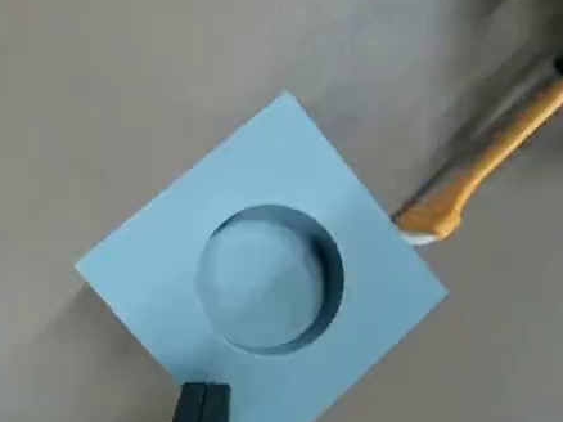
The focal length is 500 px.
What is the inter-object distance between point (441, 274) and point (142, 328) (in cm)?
17.1

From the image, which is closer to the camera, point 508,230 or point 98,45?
point 98,45

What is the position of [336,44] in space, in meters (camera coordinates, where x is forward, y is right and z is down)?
(0.262, 0.027, -0.084)

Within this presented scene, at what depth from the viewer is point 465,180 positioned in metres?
0.25

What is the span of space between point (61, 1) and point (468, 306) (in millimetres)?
253

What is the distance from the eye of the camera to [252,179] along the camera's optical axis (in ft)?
0.54

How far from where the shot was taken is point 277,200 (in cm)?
16.5

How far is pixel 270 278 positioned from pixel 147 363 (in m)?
0.09

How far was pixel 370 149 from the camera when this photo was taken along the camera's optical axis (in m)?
0.26

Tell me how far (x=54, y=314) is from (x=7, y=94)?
0.10 metres

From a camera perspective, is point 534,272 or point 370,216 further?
point 534,272

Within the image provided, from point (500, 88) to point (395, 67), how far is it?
2.37 inches

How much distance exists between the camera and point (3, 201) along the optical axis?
0.22 meters

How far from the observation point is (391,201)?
262mm

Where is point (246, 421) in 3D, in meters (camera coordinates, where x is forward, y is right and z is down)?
(0.156, -0.011, 0.068)

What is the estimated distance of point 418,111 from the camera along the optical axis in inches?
10.61

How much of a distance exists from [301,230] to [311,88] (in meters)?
0.11

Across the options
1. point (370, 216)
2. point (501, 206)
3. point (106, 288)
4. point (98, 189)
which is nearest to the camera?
point (106, 288)

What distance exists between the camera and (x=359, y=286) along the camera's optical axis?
0.17 meters

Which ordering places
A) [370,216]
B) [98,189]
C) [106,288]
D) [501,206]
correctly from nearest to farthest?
[106,288] < [370,216] < [98,189] < [501,206]

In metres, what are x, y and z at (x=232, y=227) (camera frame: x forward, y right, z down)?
(0.172, -0.017, 0.006)

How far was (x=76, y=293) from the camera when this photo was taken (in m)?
0.22
